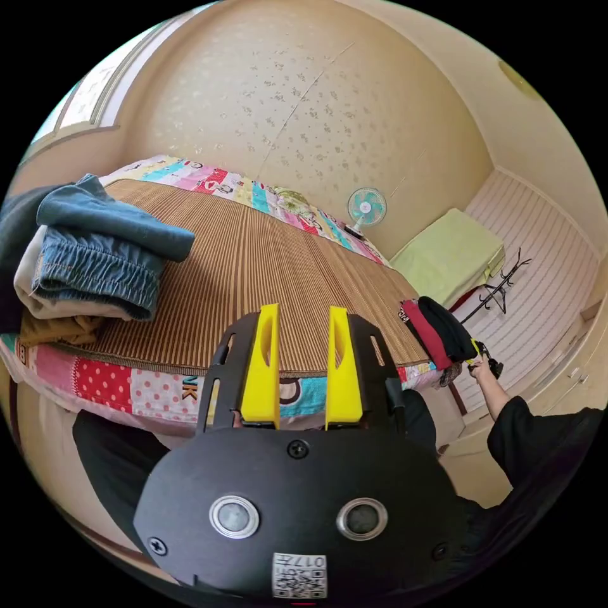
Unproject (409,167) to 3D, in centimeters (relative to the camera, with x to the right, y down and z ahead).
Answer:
(115.4, -160.4, 143.3)

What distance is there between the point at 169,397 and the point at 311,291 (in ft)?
1.597

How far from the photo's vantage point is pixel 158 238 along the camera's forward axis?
0.663 ft

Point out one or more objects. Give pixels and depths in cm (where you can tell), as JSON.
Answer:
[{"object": "patchwork quilt", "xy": [126, 382]}, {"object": "green mattress", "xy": [449, 253], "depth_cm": 180.1}, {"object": "coat rack", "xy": [500, 289]}, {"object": "small fan", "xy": [365, 209], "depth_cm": 149.8}, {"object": "brown striped mat", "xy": [253, 272], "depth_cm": 49.5}]

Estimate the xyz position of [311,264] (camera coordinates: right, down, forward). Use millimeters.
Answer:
(20, -192, 741)

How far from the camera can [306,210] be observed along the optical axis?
1.295 meters

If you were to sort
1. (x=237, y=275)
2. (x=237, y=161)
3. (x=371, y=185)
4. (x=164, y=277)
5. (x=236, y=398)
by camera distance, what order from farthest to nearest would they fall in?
(x=371, y=185)
(x=237, y=161)
(x=237, y=275)
(x=164, y=277)
(x=236, y=398)

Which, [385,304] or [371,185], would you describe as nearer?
[385,304]

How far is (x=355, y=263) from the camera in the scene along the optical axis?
105.9cm

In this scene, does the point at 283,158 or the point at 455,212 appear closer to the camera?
the point at 283,158

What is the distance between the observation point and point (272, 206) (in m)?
1.060

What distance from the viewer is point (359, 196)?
57.02 inches

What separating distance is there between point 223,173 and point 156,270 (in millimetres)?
1450

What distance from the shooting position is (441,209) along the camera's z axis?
75.14 inches

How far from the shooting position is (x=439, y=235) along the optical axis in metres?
1.935

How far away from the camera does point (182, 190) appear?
625mm

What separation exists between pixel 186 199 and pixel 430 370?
1.305m

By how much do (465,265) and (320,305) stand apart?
2222mm
